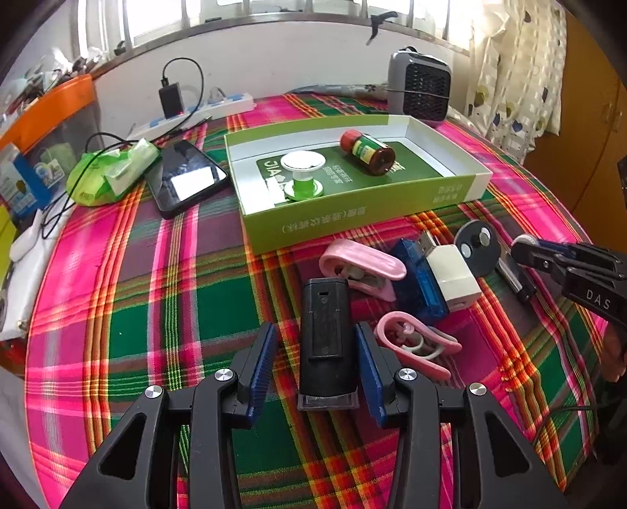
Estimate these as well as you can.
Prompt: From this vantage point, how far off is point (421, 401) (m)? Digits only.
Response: 0.062

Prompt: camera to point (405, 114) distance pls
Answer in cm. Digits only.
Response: 30.7

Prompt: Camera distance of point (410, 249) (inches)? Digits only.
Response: 5.2

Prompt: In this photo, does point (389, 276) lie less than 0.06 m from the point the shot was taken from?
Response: No

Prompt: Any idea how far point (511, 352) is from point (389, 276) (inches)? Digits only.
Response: 4.1

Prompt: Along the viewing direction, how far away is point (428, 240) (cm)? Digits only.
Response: 12.5

